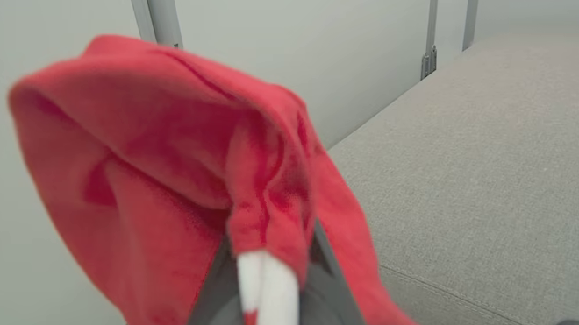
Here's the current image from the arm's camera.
What distance is pixel (305, 4) from the camera at? 0.932 m
What distance is pixel (103, 93) from the camera at? 0.087 m
What distance is pixel (424, 42) from the camera at? 1.506 m
What distance is pixel (23, 267) from the camera at? 0.566 m
What distance is pixel (104, 108) from the camera at? 0.088 m
